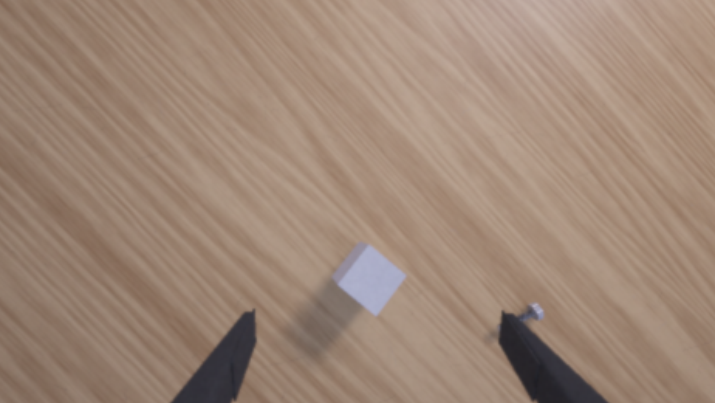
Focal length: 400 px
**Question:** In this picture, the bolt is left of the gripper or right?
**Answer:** right

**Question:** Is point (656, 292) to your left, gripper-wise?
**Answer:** No

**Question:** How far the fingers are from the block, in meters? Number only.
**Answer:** 0.070

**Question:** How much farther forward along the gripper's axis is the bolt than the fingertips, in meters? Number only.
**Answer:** 0.092

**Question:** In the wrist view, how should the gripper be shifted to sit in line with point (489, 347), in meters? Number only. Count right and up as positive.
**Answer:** 0.072, -0.073

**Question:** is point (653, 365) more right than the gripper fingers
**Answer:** Yes

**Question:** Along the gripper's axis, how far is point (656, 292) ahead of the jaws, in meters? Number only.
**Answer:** 0.114

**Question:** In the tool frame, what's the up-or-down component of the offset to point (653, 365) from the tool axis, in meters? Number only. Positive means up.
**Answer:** -0.094

